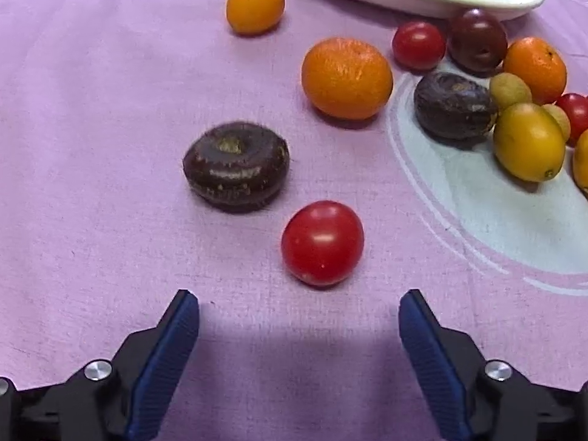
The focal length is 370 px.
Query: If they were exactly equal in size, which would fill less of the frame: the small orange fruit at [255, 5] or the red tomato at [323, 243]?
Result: the small orange fruit
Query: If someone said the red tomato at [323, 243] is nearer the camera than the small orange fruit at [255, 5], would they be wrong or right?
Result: right
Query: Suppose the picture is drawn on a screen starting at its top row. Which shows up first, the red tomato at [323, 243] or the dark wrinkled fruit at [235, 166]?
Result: the dark wrinkled fruit
